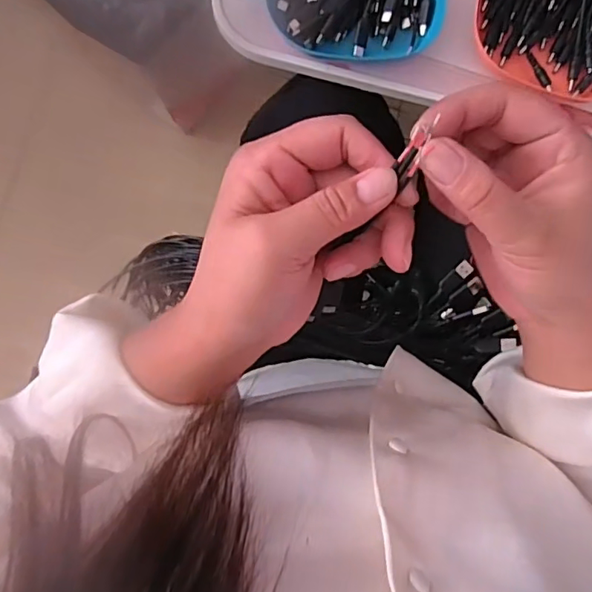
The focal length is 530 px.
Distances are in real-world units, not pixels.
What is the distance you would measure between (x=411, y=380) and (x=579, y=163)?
18.5 cm

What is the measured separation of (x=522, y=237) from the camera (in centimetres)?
21.3

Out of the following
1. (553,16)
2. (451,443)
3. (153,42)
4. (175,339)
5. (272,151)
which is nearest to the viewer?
(272,151)

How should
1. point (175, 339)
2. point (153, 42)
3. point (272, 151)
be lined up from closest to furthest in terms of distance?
point (272, 151) < point (175, 339) < point (153, 42)

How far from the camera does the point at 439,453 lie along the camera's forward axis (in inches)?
11.07

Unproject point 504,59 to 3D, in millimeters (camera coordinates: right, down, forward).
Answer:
(171, -194, 409)

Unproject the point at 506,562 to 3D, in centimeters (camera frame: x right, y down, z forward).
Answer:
(9.2, 11.5, 22.7)

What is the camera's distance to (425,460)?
0.273m

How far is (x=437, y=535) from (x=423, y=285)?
27.4 centimetres

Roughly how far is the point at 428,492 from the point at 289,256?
136 mm

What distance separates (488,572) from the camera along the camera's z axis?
0.223 m

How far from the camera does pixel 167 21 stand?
71.5cm

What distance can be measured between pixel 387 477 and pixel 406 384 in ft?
0.335

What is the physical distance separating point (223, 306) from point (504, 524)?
16.5 centimetres

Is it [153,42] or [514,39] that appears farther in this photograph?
[153,42]

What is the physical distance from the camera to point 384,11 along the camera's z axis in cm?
40.0

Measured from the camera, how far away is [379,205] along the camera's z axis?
0.220 m

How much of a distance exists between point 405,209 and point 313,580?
0.156m

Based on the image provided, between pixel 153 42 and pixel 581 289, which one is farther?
pixel 153 42

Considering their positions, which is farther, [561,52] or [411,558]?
[561,52]

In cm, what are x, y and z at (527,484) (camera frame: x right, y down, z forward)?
(12.3, 10.0, 27.4)

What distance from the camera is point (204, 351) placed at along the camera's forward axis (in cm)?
24.4

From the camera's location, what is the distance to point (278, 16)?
0.403m
